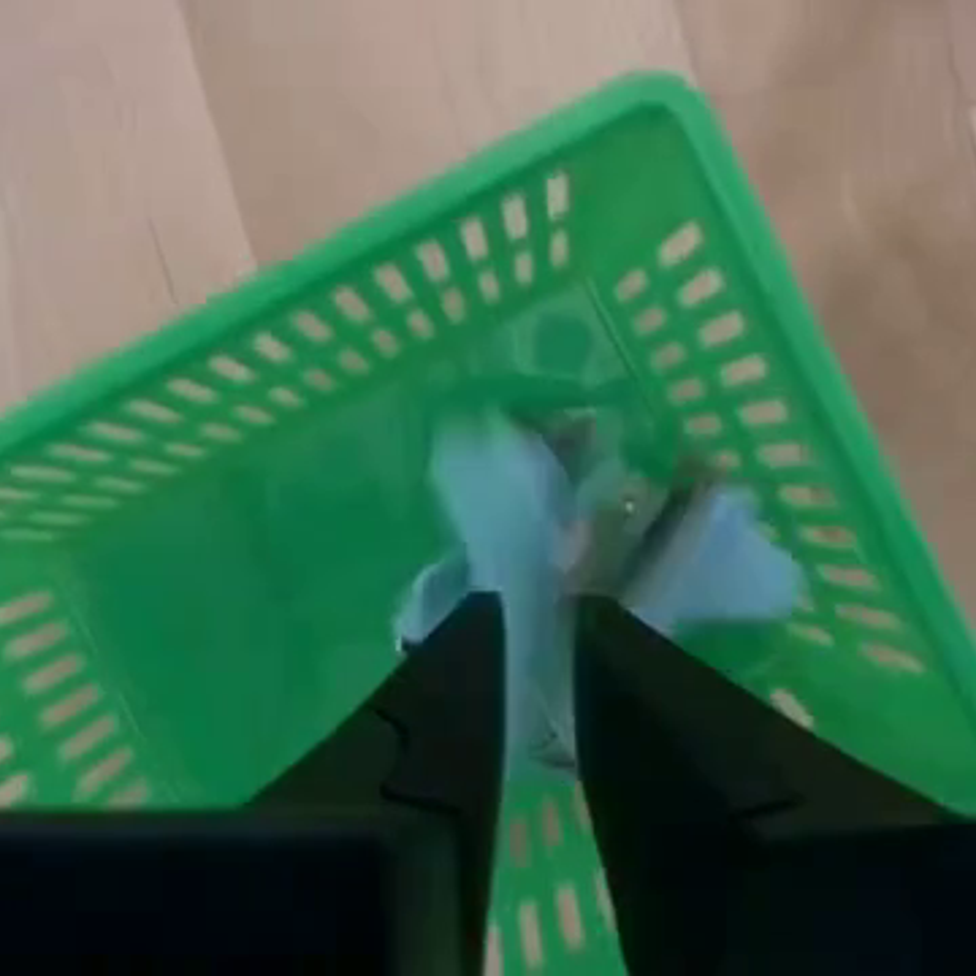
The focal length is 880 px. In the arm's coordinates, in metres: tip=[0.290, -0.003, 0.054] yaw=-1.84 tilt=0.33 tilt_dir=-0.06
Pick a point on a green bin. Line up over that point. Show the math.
Green bin: pixel (71, 624)
Going straight down, the gripper lands at: (544, 601)
Offset right in the picture ≈ -0.094 m
Offset up in the picture ≈ -0.010 m
Picture right, in the arm's axes = (cos(yaw), sin(yaw)) = (cos(-1.84), sin(-1.84)) = (-0.266, -0.964)
Picture up, in the arm's axes = (-sin(yaw), cos(yaw)) = (0.964, -0.266)
Move = offset right × picture right + offset up × picture up = -0.094 × (-0.266, -0.964) + (-0.010) × (0.964, -0.266) = (0.015, 0.093) m
Target = tip + move = (0.290, -0.003) + (0.015, 0.093) = (0.305, 0.090) m
Length of the move = √(0.015² + 0.093²) = 0.094 m
Lined up to begin with (within 0.02 m)? 0.094 ≥ 0.02, so no
